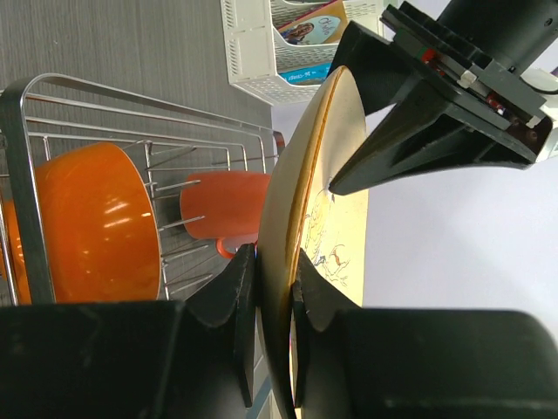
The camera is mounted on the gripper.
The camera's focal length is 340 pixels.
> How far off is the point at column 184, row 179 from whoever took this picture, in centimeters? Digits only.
45.3
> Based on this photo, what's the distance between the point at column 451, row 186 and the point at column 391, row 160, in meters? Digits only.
0.622
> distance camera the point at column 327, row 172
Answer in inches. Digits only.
7.6
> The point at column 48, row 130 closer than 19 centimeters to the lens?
Nope
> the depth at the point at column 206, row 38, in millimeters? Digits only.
532
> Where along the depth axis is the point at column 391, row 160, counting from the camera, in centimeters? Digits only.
19.4
